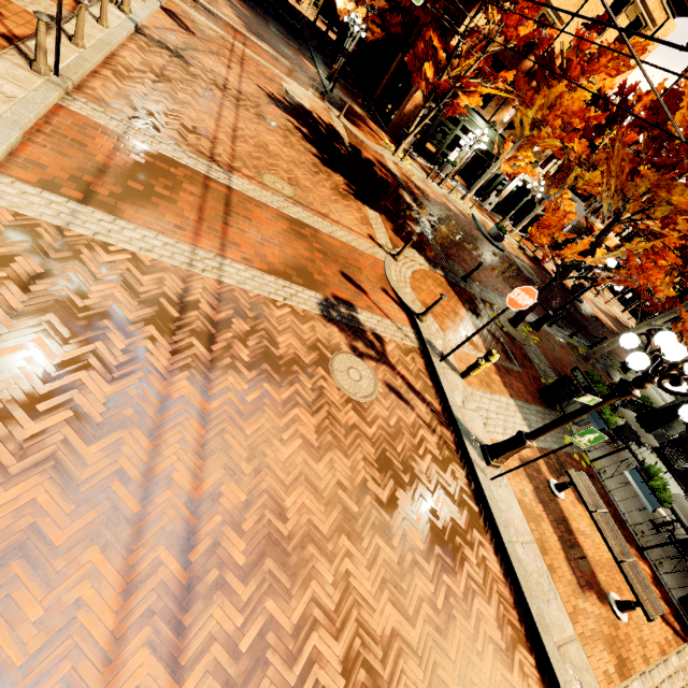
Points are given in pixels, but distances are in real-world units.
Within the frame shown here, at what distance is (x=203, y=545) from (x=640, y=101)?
28745mm

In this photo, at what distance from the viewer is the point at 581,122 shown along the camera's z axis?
1831 centimetres

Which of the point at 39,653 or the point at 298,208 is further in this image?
the point at 298,208

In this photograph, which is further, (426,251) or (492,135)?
(492,135)

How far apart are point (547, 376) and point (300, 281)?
8983 mm

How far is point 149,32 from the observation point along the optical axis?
10273mm

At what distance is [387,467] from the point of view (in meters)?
5.18

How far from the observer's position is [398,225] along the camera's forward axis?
40.8 ft

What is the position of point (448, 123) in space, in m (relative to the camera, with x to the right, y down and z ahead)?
(6.69, -14.10, 21.95)

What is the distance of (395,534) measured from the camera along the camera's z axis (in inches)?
179

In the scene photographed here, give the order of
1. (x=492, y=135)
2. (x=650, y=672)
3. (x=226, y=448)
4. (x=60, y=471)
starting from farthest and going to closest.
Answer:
1. (x=492, y=135)
2. (x=650, y=672)
3. (x=226, y=448)
4. (x=60, y=471)

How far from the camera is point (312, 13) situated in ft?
155

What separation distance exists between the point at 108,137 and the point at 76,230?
2776mm

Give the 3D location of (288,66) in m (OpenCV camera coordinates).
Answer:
(-2.94, -14.74, 18.25)

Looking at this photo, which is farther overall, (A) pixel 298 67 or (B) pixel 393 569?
(A) pixel 298 67

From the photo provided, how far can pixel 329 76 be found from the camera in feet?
69.6

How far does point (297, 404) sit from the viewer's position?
494 centimetres

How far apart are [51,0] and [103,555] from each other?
11.8m

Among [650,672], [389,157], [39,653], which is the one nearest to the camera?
[39,653]

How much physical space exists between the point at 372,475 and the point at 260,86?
48.9ft

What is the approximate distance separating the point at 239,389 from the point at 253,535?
1.75 meters

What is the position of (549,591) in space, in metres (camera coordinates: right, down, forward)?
(3.18, 3.83, 5.31)

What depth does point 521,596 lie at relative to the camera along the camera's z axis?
5.00m
